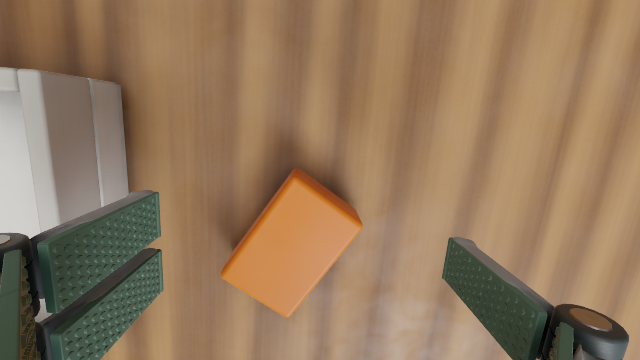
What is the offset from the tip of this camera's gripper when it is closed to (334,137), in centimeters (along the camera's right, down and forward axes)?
(1.9, -7.2, 4.7)

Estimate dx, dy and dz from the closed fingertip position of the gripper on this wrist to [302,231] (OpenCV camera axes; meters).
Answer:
(-0.004, -0.006, 0.026)

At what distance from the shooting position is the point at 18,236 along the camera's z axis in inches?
3.80

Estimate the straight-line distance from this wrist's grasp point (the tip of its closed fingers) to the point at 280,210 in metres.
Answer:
0.035

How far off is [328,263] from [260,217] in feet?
0.185

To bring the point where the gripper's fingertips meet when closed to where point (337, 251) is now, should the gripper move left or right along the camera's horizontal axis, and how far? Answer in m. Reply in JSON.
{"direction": "right", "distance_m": 0.020}

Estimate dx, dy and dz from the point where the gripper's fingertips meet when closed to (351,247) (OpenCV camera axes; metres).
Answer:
(0.034, 0.014, 0.067)

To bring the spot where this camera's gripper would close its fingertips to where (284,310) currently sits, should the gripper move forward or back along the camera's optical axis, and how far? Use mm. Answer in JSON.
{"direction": "forward", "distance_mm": 38}

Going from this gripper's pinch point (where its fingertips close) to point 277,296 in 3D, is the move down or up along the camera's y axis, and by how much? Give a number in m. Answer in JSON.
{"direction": "down", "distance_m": 0.041}

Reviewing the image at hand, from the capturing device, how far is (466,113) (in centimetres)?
21.7

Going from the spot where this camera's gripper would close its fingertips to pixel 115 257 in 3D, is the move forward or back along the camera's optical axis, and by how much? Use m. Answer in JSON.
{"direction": "back", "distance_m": 0.043}

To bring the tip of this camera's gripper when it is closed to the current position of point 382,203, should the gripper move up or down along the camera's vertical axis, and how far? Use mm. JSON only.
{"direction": "up", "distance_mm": 22}

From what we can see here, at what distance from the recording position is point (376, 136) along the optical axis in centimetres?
21.9

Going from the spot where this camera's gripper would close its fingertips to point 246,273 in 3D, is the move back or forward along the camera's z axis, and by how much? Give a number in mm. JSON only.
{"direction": "forward", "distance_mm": 31}

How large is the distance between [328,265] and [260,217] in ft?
0.188

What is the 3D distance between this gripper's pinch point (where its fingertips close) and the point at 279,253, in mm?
36

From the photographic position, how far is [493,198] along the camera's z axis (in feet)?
0.763

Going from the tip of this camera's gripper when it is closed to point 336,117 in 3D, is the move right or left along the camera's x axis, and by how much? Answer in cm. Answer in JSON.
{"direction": "right", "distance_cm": 2.0}

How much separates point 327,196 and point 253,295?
0.087 meters

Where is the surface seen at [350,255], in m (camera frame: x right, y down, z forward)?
(0.025, 0.061, 0.239)
